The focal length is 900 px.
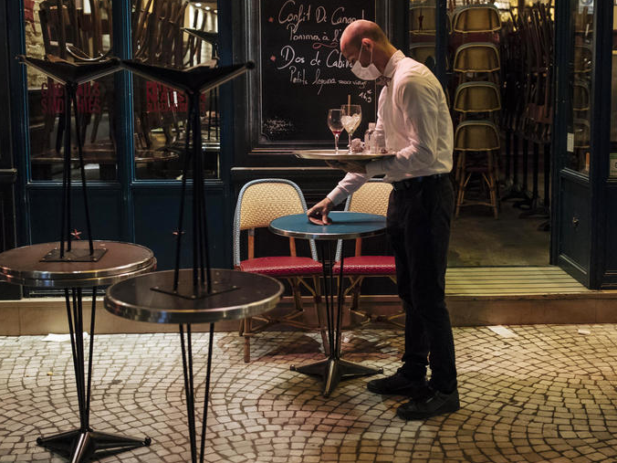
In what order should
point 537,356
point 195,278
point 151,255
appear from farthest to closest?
1. point 537,356
2. point 151,255
3. point 195,278

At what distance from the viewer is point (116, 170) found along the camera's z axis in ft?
20.4

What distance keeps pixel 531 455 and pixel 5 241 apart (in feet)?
12.3

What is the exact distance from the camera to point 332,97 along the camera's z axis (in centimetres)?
605

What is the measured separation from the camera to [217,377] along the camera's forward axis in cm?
514

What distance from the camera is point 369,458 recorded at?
13.2ft

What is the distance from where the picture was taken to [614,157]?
6.25 m

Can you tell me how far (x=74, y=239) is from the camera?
6048 mm

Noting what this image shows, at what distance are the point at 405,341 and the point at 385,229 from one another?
64 centimetres

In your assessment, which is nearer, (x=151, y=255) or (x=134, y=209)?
(x=151, y=255)

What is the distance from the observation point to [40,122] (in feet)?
20.2

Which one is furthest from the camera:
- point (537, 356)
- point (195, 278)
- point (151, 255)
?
point (537, 356)

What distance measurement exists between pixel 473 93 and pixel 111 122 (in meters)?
4.26

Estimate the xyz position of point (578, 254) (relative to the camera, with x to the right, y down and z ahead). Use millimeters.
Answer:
(2013, 172, 6589)

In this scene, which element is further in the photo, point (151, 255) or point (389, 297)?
point (389, 297)

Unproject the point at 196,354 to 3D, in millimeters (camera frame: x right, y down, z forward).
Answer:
(-671, 742, 5484)

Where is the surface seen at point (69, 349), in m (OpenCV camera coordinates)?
(-1.50, 0.74, 5.80)

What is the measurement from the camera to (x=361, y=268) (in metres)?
5.39

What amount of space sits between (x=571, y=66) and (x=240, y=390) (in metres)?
3.61

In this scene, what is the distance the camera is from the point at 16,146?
605 cm

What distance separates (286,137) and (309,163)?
0.25m

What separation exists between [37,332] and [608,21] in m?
4.41
